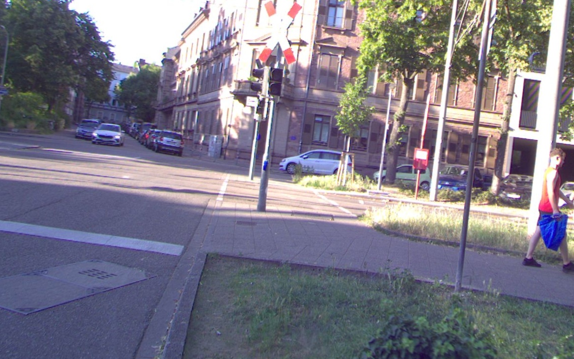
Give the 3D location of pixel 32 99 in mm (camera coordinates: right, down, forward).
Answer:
(-21253, -6638, 44144)

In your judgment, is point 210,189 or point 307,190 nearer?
point 210,189

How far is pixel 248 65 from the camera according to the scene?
117 ft

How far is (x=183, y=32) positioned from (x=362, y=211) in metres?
52.3

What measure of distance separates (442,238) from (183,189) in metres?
6.86

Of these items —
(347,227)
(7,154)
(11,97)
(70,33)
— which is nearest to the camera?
(347,227)

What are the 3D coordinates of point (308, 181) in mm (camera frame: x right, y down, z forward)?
(898, 82, 19558)

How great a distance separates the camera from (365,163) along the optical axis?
106 feet

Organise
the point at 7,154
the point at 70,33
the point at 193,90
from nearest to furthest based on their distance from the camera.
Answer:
the point at 7,154 < the point at 70,33 < the point at 193,90

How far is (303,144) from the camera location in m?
32.7

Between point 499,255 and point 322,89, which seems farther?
point 322,89

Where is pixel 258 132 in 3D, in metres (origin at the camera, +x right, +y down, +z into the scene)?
(-1.95, -3.26, 35.33)

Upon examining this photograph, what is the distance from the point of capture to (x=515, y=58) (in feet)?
54.0

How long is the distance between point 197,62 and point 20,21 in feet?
50.0

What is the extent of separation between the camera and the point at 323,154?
94.7 ft

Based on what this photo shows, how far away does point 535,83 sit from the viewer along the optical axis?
31138mm

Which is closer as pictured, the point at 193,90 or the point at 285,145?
the point at 285,145

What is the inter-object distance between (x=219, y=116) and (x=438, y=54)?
23004 millimetres

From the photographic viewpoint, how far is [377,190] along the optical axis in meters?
20.1

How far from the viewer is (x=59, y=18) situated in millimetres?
45966

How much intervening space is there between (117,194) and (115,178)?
10.9 feet

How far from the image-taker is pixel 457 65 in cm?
2402

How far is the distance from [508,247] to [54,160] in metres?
14.9
